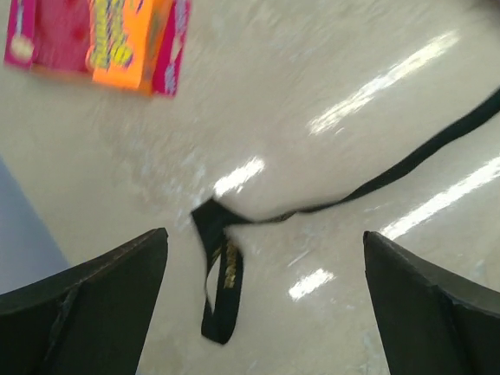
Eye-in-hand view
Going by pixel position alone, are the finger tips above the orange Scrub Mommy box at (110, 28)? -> No.
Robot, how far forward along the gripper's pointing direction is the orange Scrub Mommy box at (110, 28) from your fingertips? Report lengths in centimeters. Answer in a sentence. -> Projected onto the approach axis, the distance from the fingertips to the orange Scrub Mommy box at (110, 28) comes to 23.0 centimeters.
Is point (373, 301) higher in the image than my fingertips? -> No.
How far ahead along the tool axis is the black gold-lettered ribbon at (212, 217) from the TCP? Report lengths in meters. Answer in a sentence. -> In the gripper's forward direction, the gap from the tips to the black gold-lettered ribbon at (212, 217) measures 0.120 meters.
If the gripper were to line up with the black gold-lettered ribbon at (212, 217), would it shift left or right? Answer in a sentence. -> Compared with the jaws, the black gold-lettered ribbon at (212, 217) is off to the left.
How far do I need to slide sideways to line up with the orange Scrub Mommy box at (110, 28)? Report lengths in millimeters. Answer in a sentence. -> The lateral offset of the orange Scrub Mommy box at (110, 28) from the gripper fingertips is 148 millimeters to the left.
